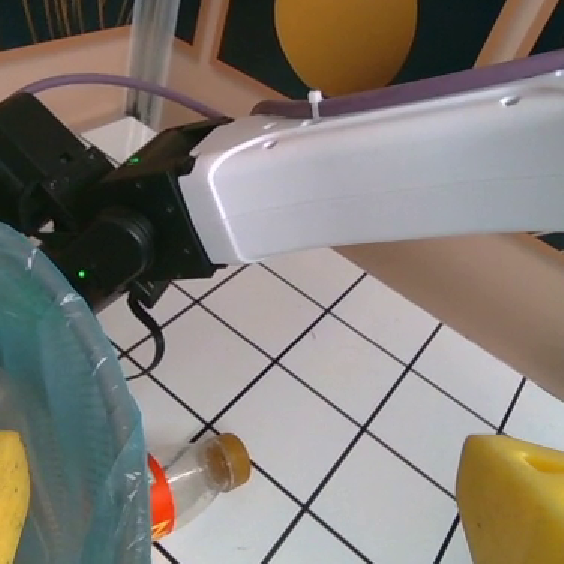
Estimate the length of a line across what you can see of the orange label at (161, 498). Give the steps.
Physical size ≈ 4.4 cm
Edges: (160, 466), (164, 535)
Apparent size = √((164 - 160)² + (535 - 466)²) = 69 px
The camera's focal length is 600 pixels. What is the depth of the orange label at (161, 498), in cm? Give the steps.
Distance = focal length × physical size / apparent size = 600 × 4.4 / 69 = 38.3 cm
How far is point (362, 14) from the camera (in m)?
0.648
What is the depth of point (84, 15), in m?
0.728
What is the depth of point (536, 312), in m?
0.660
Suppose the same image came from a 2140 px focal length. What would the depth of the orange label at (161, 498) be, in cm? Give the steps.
Distance = focal length × physical size / apparent size = 2140 × 4.4 / 69 = 136.5 cm
